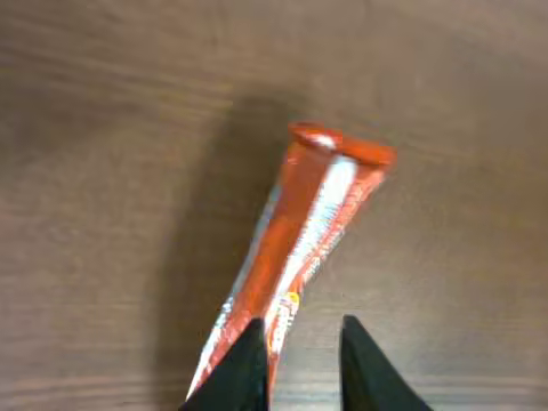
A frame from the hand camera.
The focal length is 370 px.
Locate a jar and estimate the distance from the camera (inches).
I don't see any jar in this image.

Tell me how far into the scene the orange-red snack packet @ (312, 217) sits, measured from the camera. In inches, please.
~7.6 inches

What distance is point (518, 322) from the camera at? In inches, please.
~9.9 inches

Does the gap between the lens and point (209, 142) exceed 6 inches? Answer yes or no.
yes

